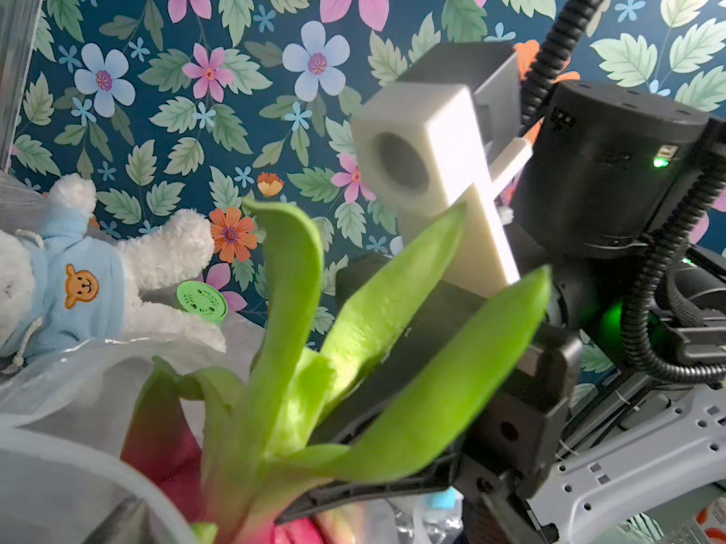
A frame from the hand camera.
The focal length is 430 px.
Which direction and how far sideways to align the fingertips with the teddy bear?
(a) right 25 centimetres
(b) left 25 centimetres
Answer: (b) left 25 centimetres
i need the depth for the teddy bear
(a) 76 centimetres
(b) 39 centimetres
Answer: (b) 39 centimetres
